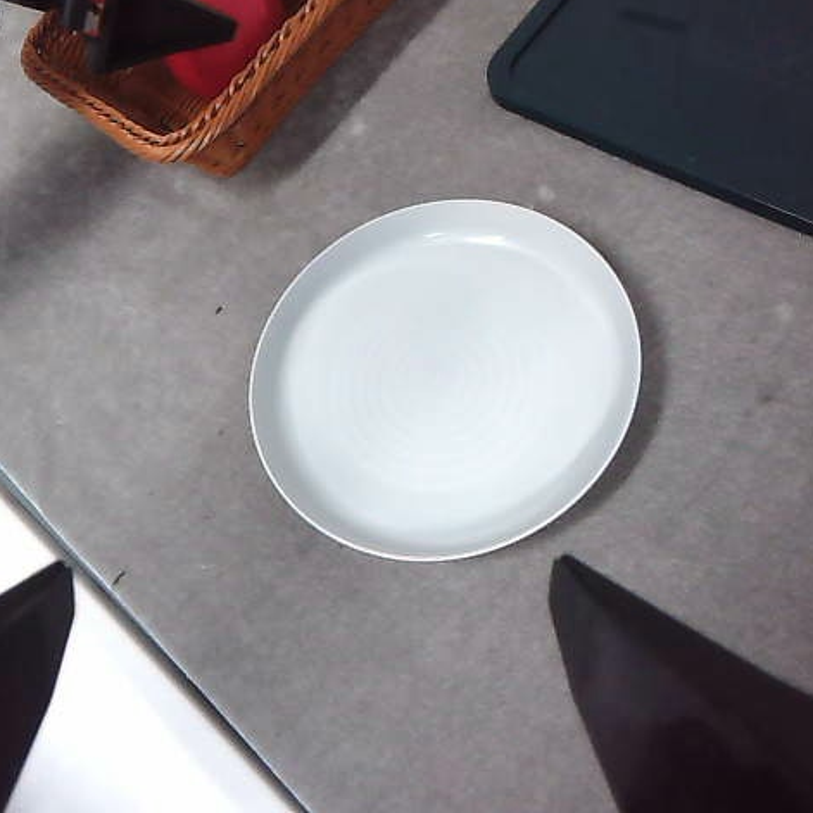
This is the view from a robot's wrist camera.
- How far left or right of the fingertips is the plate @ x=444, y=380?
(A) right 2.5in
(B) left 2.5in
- A
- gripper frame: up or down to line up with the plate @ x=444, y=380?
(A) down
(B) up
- A
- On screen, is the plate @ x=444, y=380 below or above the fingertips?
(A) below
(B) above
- B
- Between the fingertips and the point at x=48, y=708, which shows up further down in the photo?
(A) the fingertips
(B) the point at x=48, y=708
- B
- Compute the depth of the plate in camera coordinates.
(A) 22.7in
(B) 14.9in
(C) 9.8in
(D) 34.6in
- B
